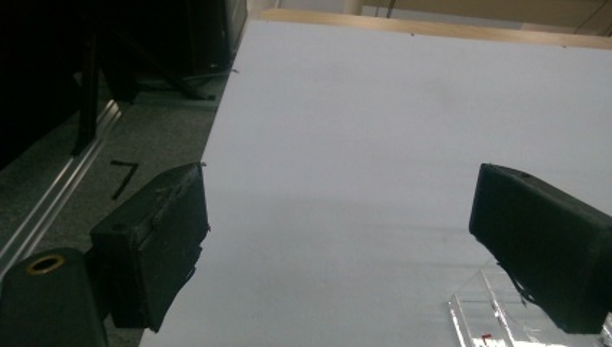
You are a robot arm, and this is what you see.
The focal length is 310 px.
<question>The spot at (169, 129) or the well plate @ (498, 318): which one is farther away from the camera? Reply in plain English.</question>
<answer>The spot at (169, 129) is the farther one.</answer>
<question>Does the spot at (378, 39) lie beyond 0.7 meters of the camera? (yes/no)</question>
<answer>no</answer>
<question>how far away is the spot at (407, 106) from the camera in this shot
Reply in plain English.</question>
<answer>Close to 0.281 meters.</answer>
